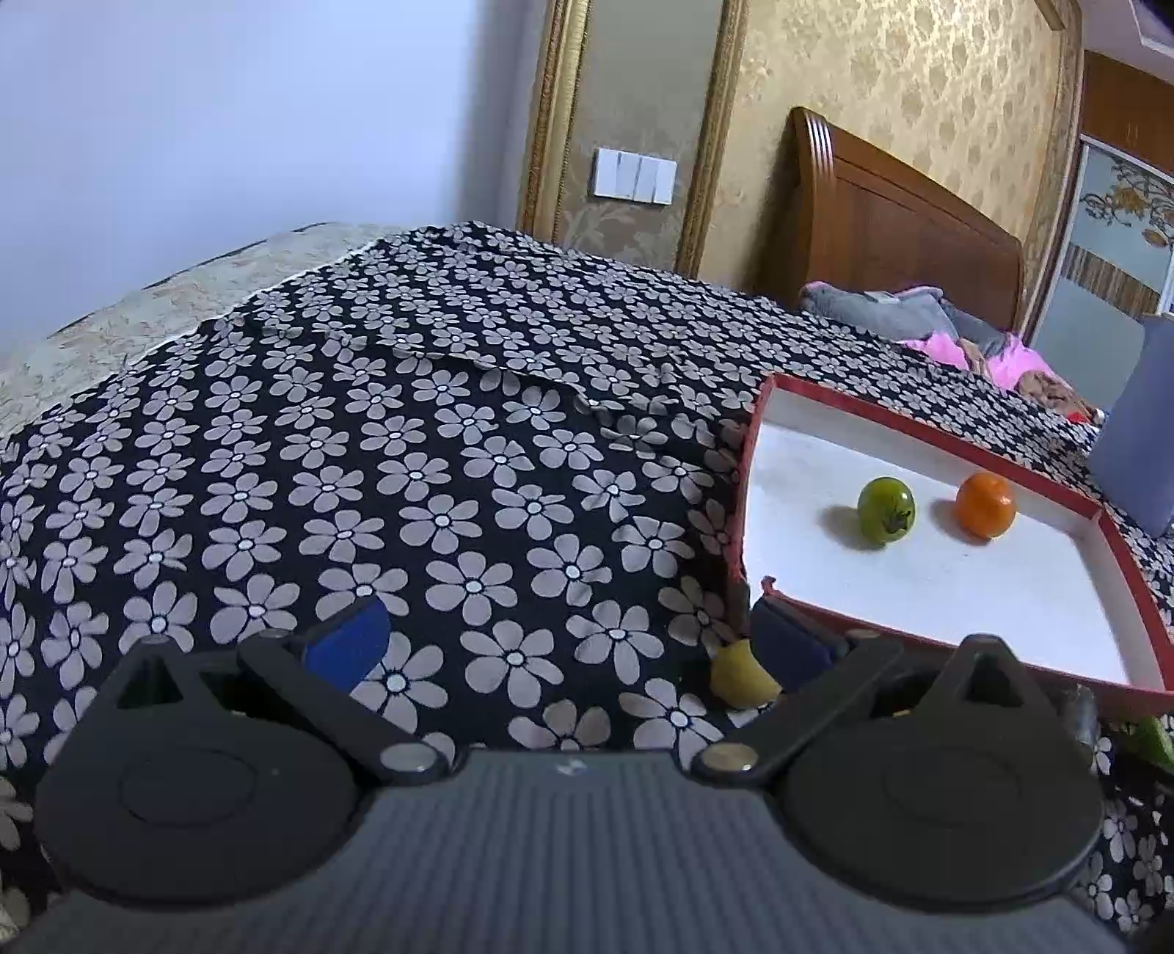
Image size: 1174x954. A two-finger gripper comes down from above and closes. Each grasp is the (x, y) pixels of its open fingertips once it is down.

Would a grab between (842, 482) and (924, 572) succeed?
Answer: Yes

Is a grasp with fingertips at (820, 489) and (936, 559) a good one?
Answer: Yes

